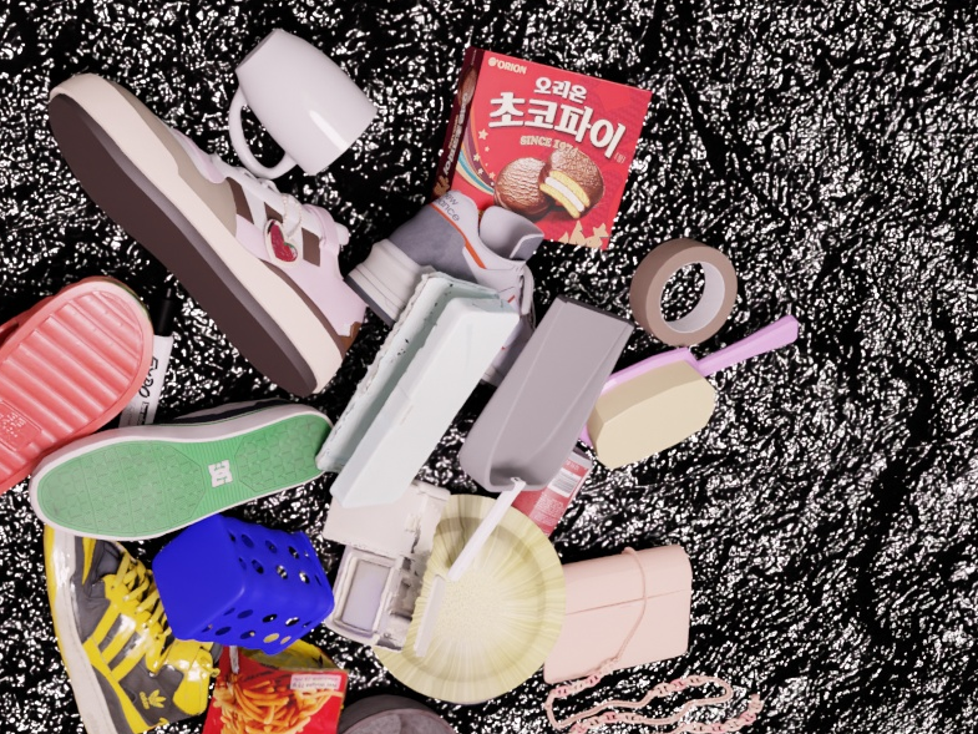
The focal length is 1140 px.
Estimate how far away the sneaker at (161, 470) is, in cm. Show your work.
Edge pixels: (28, 495), (330, 432)
True size across the line of sight ≈ 24.1 cm
Apparent size = √((330 − 28)² + (495 − 432)²) = 309 px
Depth = focal length × true size / apparent size = 1140 × 24.1 / 309 = 88.9 cm
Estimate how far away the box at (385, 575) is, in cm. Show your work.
Edge pixels: (417, 480), (366, 645)
True size across the line of sight ≈ 13.9 cm
Apparent size = √((417 − 366)² + (645 − 480)²) = 173 px
Depth = focal length × true size / apparent size = 1140 × 13.9 / 173 = 91.6 cm
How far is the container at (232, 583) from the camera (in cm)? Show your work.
Edge pixels: (156, 585), (331, 585)
True size across the line of sight ≈ 14.2 cm
Apparent size = 331 − 156 = 175 px
Depth = focal length × true size / apparent size = 1140 × 14.2 / 175 = 92.5 cm
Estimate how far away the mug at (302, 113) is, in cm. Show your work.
Edge pixels: (241, 160), (337, 65)
True size across the line of sight ≈ 10.0 cm
Apparent size = √((337 − 241)² + (160 − 65)²) = 135 px
Depth = focal length × true size / apparent size = 1140 × 10.0 / 135 = 84.4 cm
